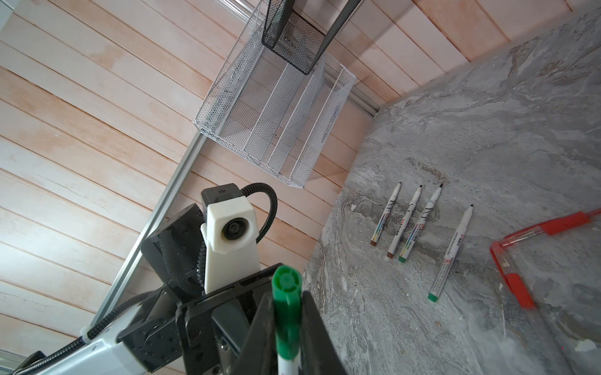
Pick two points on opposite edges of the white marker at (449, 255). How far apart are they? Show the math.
Physical size ~ 13.1 cm
Edges: (431, 300), (471, 205)
Size in the image = sqrt((471 - 431)**2 + (300 - 205)**2) = 103 px
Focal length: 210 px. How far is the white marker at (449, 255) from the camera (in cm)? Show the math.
Depth = focal length * physical size / size in the image = 210 * 13.1 / 103 = 26.7 cm
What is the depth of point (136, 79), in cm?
56.4
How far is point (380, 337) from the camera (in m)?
0.32
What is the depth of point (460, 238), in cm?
27.6
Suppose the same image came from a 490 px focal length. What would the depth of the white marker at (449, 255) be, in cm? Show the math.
Depth = focal length * physical size / size in the image = 490 * 13.1 / 103 = 62.3 cm
